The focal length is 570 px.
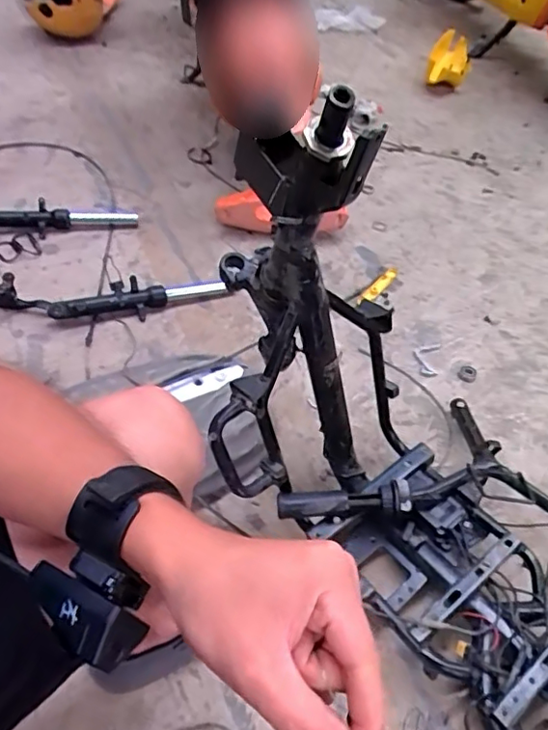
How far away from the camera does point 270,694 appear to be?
24.1 cm

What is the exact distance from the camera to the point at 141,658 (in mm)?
713

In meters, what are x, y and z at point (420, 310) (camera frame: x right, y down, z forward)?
(0.303, -0.112, 1.170)

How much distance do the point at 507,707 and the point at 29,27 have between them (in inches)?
84.26

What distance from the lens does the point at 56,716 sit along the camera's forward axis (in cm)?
69.4

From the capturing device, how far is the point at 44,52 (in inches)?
68.48

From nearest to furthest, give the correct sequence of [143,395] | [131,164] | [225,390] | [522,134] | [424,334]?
[143,395] → [225,390] → [424,334] → [131,164] → [522,134]

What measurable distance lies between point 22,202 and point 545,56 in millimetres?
1502

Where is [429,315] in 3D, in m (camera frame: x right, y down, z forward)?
(0.320, -0.101, 1.160)

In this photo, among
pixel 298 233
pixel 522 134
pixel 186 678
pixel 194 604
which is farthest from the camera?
pixel 522 134

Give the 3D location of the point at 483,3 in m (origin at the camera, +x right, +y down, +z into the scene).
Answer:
(0.670, -1.154, 1.785)

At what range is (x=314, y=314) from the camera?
0.679 metres

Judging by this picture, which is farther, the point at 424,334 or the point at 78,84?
the point at 78,84

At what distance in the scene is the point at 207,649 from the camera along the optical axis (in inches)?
10.03

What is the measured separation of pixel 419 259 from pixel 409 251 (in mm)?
29

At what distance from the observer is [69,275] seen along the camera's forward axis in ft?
3.821

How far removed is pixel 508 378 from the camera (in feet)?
3.522

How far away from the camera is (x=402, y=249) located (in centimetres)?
126.0

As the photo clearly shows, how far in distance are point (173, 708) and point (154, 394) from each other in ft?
1.574

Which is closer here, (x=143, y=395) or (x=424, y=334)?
(x=143, y=395)

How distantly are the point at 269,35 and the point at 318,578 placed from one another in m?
1.116

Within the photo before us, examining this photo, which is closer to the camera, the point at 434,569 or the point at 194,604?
the point at 194,604

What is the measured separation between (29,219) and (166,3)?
43.72 inches
